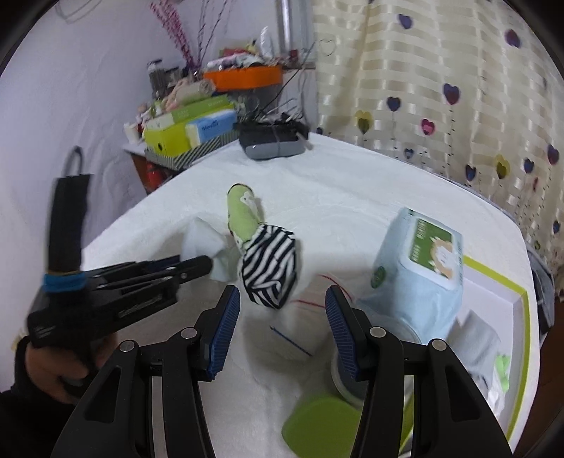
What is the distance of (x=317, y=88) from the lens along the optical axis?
0.503 meters

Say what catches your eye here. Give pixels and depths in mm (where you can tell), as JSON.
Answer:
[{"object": "grey sock", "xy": [476, 338]}, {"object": "rolled white sock", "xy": [302, 330], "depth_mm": 156}, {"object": "striped sock", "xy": [271, 271], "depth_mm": 208}, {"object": "clear round jar", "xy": [345, 384]}]

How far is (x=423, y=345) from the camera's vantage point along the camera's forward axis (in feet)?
0.224

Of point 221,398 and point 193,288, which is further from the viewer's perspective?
point 193,288

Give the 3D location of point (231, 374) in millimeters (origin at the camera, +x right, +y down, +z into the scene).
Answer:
(-45, 127, 167)

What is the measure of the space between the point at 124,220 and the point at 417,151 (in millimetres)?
770

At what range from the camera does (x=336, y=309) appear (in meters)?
0.098

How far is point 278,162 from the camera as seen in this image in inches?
17.09

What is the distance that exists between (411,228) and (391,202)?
145 mm

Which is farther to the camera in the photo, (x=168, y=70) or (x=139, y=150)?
(x=168, y=70)

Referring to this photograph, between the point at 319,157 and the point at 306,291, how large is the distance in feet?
1.141

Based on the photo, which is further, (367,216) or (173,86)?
(173,86)

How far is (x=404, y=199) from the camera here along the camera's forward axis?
0.330m

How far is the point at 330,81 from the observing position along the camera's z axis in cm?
47.1

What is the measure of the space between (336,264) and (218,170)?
1.046 feet

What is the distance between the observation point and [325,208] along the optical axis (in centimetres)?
32.2

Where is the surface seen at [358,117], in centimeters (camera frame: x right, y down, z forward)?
(22.7, -34.7, 53.9)

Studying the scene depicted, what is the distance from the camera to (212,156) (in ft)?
1.606
